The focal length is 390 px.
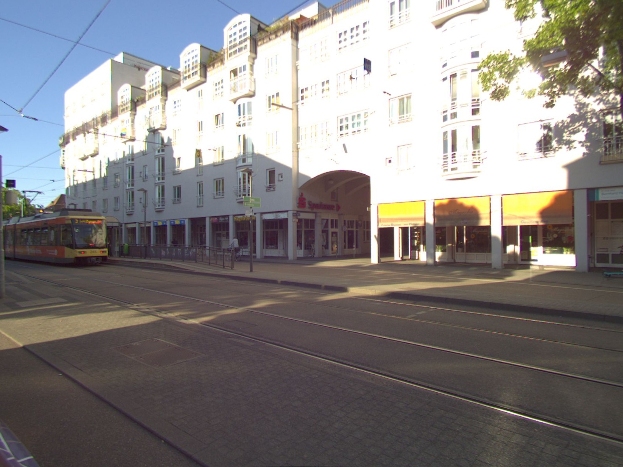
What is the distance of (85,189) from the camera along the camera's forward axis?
52239mm

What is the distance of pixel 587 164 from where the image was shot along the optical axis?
648 inches

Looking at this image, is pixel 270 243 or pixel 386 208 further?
pixel 270 243

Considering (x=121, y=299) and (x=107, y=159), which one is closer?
(x=121, y=299)

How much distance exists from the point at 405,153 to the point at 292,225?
9.32 meters

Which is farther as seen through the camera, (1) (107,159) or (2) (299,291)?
(1) (107,159)

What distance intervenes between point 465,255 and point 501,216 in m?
4.48

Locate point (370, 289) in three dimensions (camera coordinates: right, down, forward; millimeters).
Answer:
(1642, 1526, 10876)

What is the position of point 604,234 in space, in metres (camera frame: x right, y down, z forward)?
(13.70, 0.02, 18.56)

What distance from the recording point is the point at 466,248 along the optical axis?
22.6 metres

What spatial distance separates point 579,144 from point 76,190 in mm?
58815

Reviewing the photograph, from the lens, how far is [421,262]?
23848 mm

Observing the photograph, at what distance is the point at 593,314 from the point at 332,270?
13.2 metres

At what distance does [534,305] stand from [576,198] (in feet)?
36.6

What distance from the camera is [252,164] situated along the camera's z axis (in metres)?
29.9

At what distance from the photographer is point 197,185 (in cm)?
3490

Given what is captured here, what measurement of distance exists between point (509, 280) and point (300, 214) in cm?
1584

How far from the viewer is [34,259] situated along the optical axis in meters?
25.7

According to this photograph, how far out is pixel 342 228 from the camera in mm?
31755

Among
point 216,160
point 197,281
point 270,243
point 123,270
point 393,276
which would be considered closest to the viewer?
point 197,281

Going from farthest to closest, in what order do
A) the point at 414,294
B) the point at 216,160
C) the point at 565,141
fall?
the point at 216,160
the point at 565,141
the point at 414,294

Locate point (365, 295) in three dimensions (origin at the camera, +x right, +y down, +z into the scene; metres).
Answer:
(1.48, 1.65, 10.74)

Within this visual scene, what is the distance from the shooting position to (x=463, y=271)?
60.9 feet
